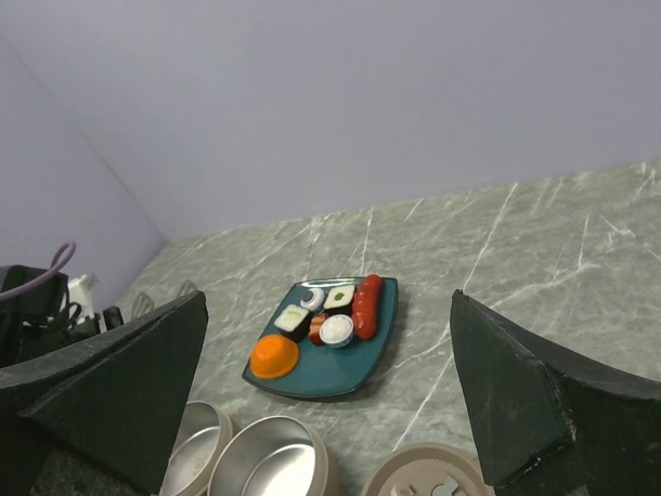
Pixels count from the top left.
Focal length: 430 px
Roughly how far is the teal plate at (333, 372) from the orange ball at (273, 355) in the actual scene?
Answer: 0.076 m
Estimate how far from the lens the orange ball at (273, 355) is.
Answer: 0.515 m
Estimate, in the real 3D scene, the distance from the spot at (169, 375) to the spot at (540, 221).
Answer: 0.550 m
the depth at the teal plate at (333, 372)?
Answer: 0.492 m
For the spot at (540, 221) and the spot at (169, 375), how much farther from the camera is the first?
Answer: 0.438 m
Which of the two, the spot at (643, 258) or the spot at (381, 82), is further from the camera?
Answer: The spot at (381, 82)
